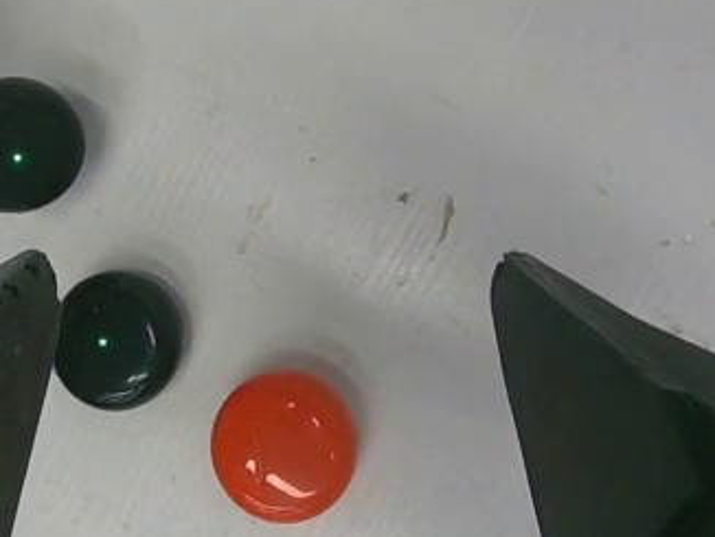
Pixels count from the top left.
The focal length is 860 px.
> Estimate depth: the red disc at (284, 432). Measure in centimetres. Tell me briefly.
Close to 27.7 centimetres.
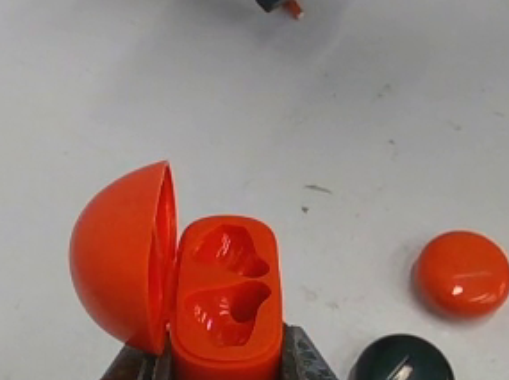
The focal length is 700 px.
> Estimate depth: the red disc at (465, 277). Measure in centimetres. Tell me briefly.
Close to 35.8 centimetres.
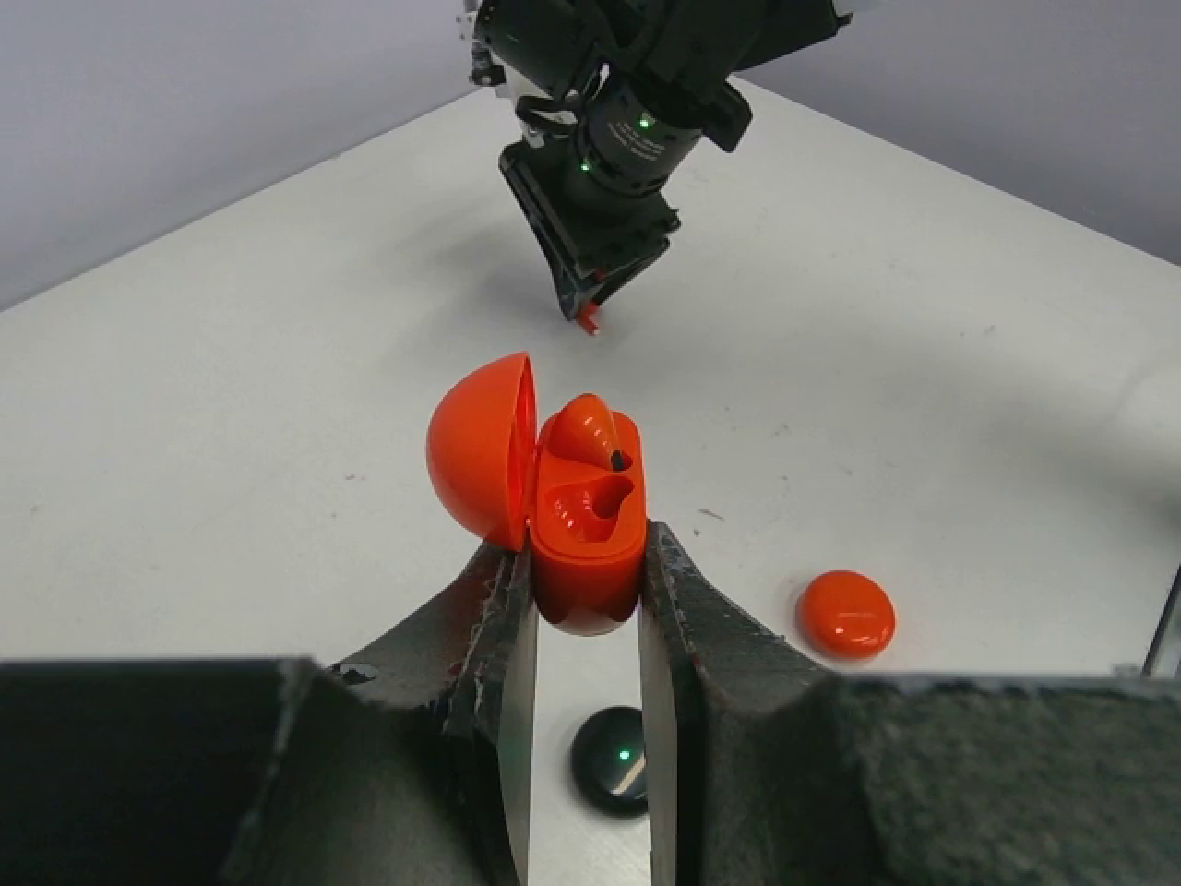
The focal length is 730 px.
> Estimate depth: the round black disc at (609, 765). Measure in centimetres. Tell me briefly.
Close to 32.5 centimetres.
